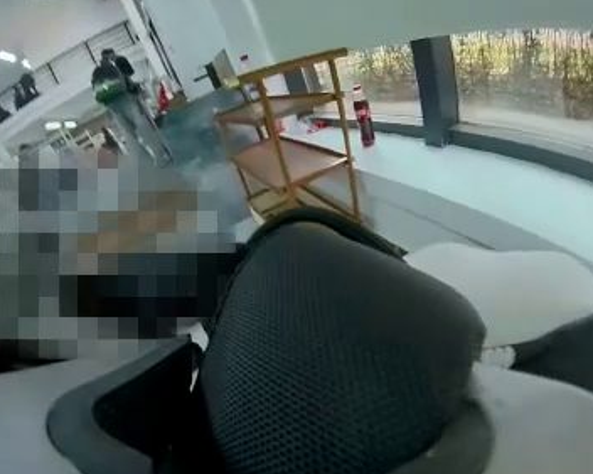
Quick one: depth of point (x=383, y=186) in meters? Digits only. Answer: 0.96
I want to know how far point (x=406, y=88) is from the camera. Use meters. Digits only. Answer: 1.08
How far does the camera sit from point (x=251, y=154) in meters? Digits only. Answer: 1.41
Depth difference? point (x=219, y=198) vs. point (x=336, y=130). Use meters. Digits only. Answer: 0.31
What's the z-distance of point (x=395, y=179) from the camera in meters? Digits only. Answer: 0.89
What depth would a depth sensor at the camera report for point (x=206, y=36) in meters? Digits only. Answer: 1.49
